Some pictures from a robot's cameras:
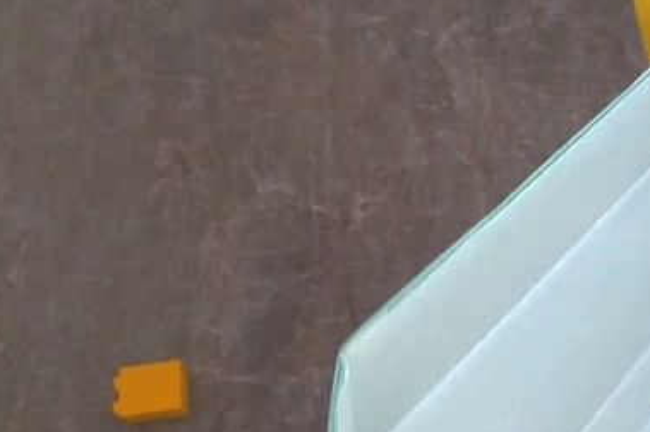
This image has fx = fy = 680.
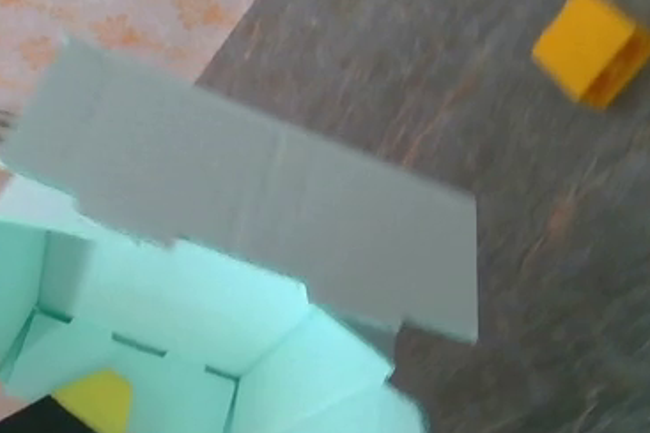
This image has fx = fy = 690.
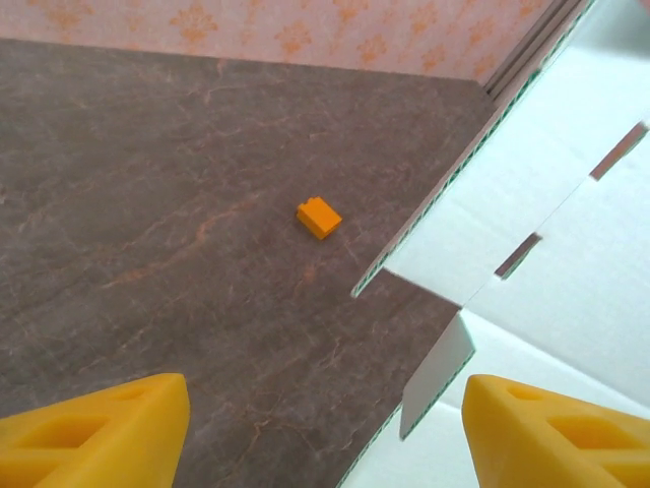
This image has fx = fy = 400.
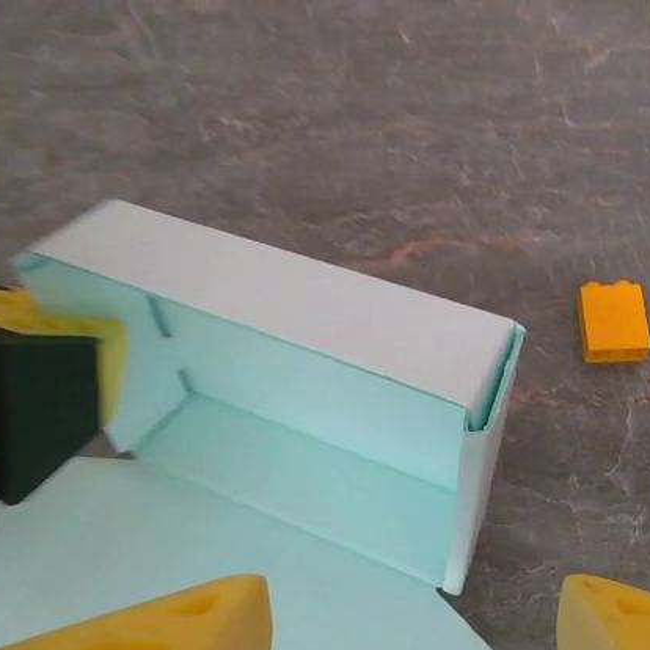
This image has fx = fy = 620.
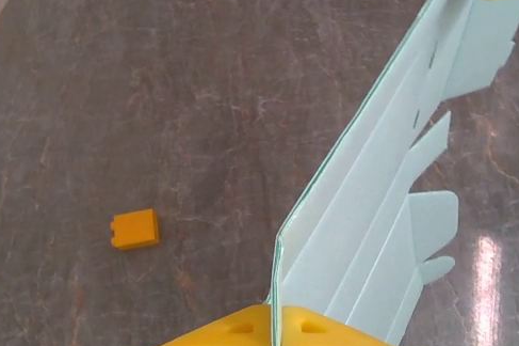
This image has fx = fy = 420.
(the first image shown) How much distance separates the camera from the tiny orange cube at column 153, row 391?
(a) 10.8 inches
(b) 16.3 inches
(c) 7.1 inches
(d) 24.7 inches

(b)

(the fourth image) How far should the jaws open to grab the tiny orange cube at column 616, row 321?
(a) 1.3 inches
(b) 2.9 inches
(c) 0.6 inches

(a)

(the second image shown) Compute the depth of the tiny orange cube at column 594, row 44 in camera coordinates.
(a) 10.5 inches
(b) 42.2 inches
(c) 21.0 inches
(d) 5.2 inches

(a)

